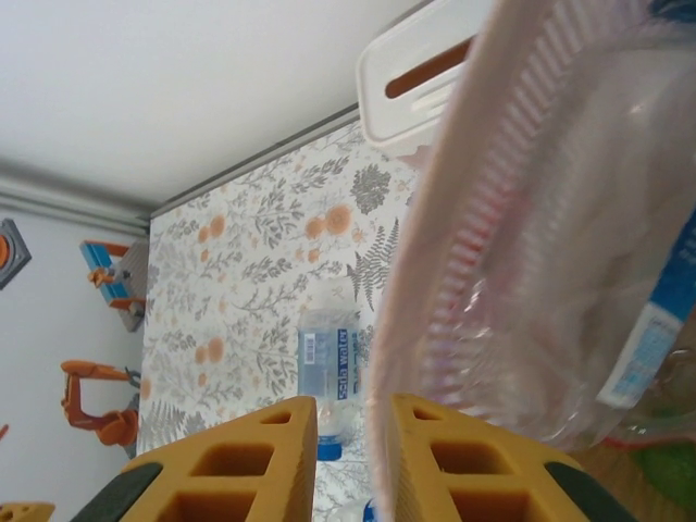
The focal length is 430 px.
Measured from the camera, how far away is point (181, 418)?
691 millimetres

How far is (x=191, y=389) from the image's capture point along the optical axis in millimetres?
685

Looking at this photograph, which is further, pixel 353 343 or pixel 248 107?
pixel 248 107

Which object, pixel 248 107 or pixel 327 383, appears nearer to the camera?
pixel 327 383

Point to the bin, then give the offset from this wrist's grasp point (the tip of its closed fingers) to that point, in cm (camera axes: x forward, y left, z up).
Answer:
[422,250], offset (3.5, -2.1, 3.7)

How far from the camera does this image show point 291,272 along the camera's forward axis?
587mm

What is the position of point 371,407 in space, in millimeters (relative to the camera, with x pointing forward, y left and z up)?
(127, -7, -44)

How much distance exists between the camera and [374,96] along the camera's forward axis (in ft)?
1.42

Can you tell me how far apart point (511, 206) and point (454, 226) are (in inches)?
1.15

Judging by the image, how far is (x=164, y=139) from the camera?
26.49 inches

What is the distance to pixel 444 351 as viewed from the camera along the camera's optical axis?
14.4cm

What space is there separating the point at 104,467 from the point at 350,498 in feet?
1.84

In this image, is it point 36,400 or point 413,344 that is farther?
point 36,400

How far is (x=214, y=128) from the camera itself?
2.125 feet

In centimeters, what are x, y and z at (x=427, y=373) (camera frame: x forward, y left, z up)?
(13.9, -2.6, -3.7)

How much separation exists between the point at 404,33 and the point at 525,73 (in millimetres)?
328

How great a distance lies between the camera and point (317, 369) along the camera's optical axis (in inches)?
18.10

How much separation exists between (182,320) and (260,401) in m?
0.24
